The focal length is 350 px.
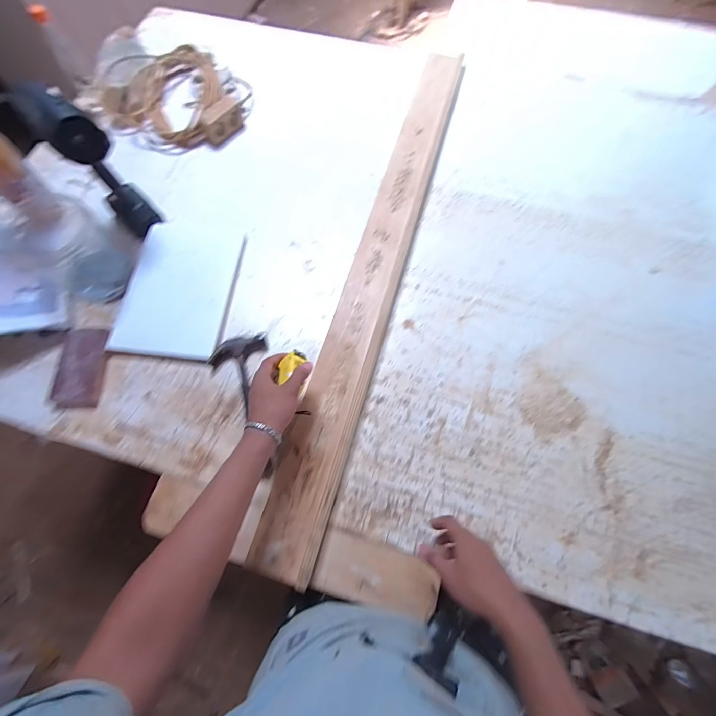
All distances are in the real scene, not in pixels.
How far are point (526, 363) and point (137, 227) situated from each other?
35.22 inches

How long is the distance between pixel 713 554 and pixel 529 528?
292mm

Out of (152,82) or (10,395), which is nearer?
(10,395)

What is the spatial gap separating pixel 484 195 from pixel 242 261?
589 mm

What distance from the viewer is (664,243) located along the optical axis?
0.77m

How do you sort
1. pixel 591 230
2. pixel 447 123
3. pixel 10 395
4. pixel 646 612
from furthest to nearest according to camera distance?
pixel 447 123 → pixel 591 230 → pixel 10 395 → pixel 646 612

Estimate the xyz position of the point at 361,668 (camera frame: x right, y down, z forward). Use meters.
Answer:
(0.004, 0.300, 0.337)

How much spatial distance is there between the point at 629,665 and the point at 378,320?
5.250 ft

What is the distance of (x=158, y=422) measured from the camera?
25.49 inches

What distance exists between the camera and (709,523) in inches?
22.78

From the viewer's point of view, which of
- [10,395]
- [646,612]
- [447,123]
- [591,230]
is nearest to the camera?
[646,612]

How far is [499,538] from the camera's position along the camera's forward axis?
1.892ft

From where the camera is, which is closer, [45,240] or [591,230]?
[45,240]

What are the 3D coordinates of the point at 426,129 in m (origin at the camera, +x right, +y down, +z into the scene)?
(0.173, -0.580, 0.884)

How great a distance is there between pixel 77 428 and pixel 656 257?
1228mm

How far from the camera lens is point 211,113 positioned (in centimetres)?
87.6

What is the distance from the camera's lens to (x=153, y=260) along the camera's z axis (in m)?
0.76

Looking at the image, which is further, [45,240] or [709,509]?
[45,240]

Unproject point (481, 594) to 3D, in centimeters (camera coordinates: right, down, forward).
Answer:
(14.4, 27.6, 40.7)

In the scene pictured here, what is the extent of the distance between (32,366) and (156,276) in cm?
29.3

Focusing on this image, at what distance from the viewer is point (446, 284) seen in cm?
75.0

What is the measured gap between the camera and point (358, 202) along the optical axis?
2.667 feet

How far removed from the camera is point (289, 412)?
50.4cm
